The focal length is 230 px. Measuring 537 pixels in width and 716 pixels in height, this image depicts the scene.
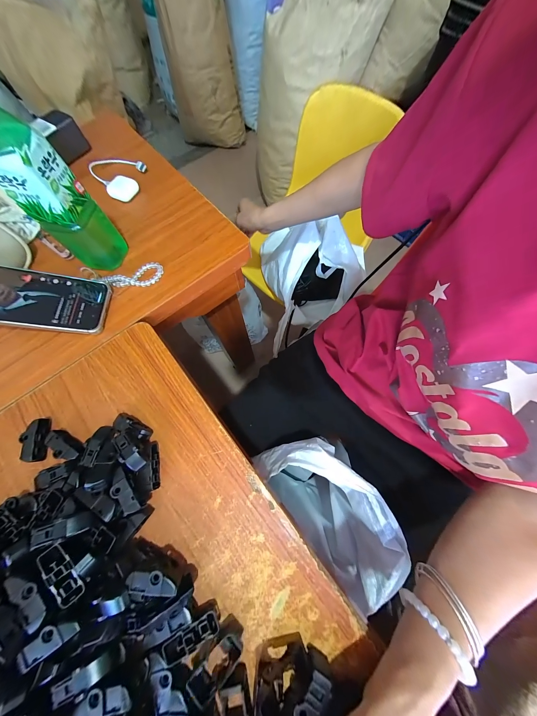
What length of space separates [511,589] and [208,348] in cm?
83.5

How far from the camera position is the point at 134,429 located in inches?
10.31

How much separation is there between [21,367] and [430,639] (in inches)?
20.71

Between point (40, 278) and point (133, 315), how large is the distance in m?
0.12

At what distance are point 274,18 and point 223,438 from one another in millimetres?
1148

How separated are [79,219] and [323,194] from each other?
34.6cm

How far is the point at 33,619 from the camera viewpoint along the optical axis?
18.2 centimetres

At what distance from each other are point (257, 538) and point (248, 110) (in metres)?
1.86

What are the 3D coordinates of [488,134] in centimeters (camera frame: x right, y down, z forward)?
(13.9, -14.1, 14.5)

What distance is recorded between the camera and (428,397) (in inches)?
9.02

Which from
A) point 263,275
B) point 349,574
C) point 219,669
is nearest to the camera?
point 219,669

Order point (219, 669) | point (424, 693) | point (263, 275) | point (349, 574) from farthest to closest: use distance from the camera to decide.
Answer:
1. point (263, 275)
2. point (349, 574)
3. point (219, 669)
4. point (424, 693)

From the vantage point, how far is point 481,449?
0.19 metres

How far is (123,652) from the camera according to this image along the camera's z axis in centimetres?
20.5

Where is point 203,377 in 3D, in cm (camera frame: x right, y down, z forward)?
(-26.3, 8.0, 93.8)

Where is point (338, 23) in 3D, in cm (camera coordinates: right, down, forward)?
(19.2, -92.0, 63.2)

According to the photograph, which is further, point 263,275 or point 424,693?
point 263,275

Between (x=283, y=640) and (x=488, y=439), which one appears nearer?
(x=488, y=439)

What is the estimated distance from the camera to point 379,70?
782 millimetres

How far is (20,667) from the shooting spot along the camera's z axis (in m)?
0.17

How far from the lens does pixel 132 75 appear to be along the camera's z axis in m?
1.39

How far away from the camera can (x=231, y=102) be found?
1178 mm

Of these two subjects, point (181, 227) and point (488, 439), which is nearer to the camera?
point (488, 439)
